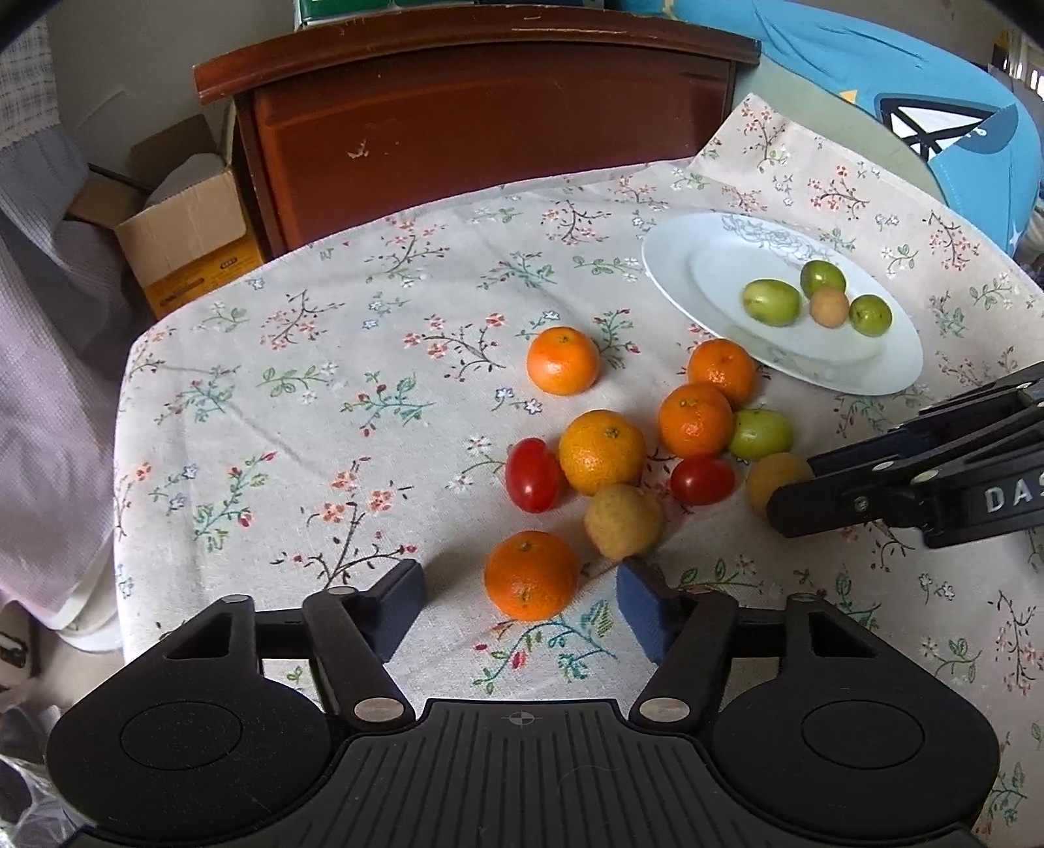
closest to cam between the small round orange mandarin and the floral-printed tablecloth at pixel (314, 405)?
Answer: The small round orange mandarin.
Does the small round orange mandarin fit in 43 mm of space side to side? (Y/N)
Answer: Y.
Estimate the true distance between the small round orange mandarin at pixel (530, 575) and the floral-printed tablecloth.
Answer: 142 mm.
